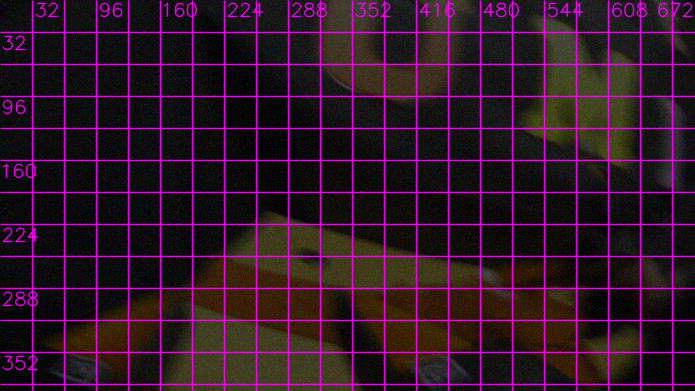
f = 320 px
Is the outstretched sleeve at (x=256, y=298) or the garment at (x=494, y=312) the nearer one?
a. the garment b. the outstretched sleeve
b
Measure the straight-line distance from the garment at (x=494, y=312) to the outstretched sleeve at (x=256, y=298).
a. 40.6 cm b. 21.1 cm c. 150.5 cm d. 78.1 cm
a
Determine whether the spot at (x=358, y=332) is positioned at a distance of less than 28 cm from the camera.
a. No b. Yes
b
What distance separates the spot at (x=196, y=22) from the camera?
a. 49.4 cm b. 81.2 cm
a
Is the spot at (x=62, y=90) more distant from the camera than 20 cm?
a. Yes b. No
a
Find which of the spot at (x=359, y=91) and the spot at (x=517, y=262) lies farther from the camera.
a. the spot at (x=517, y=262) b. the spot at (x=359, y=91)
a
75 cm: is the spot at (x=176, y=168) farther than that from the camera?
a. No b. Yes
a
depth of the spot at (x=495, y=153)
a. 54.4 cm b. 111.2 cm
a
